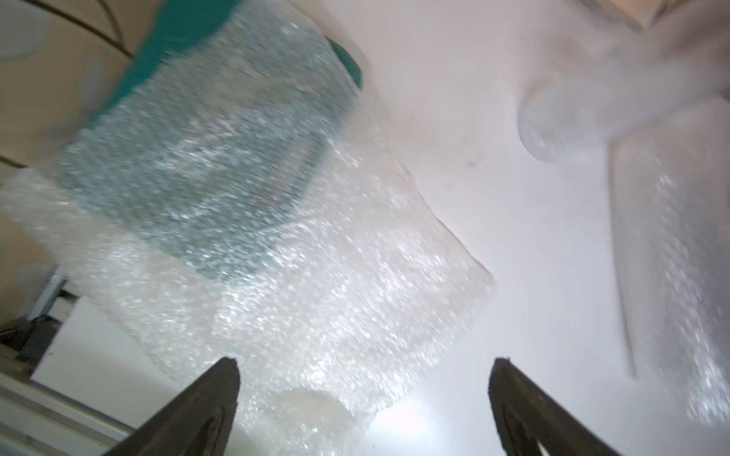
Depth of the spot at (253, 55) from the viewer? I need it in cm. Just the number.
23.0

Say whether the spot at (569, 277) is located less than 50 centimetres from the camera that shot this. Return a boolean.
True

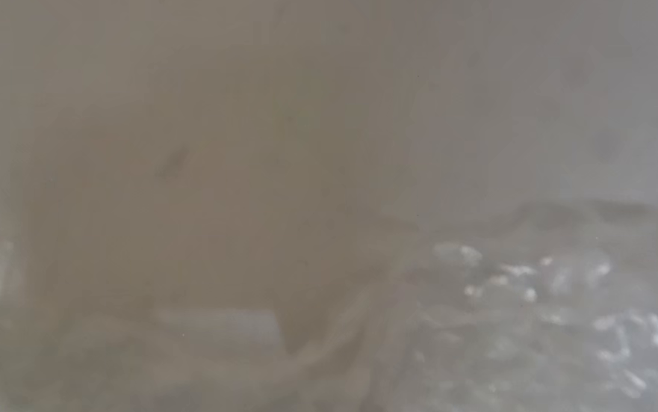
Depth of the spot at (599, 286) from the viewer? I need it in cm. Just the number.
9.5

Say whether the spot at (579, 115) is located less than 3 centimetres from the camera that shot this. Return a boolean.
False

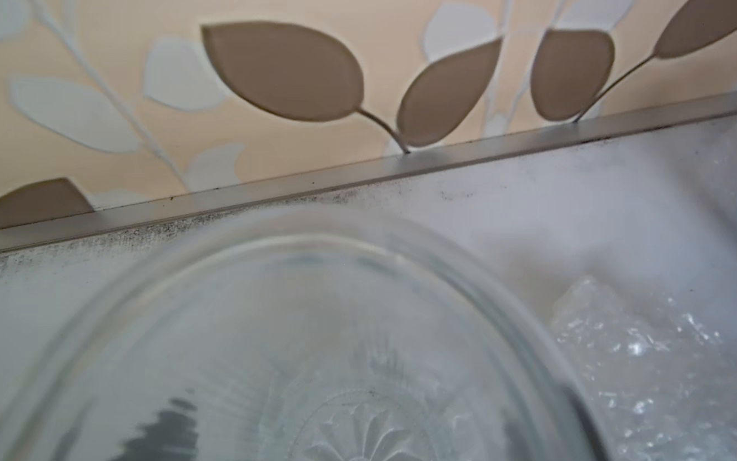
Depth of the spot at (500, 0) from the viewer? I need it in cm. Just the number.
23.1

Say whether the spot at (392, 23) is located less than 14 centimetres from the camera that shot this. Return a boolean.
False

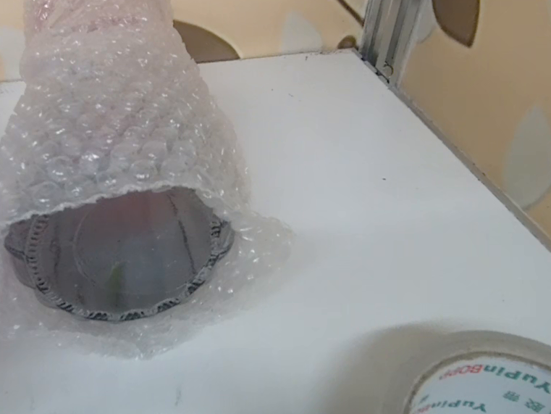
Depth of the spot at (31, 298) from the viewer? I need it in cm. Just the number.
20.3

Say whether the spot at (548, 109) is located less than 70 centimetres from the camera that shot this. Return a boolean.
True

